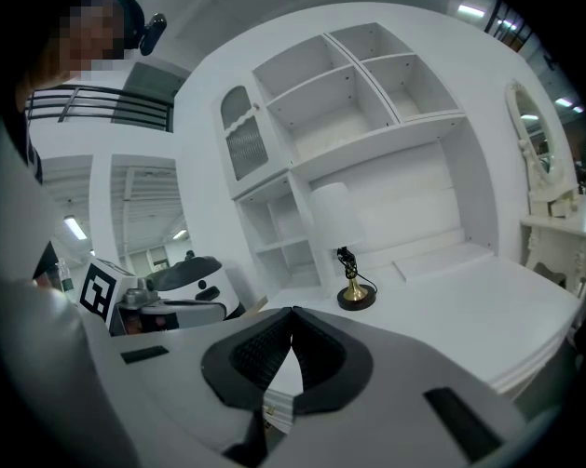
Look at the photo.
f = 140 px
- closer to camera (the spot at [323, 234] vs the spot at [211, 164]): The spot at [323, 234]
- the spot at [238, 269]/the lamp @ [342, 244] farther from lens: The spot at [238, 269]
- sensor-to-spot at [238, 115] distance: 20 inches
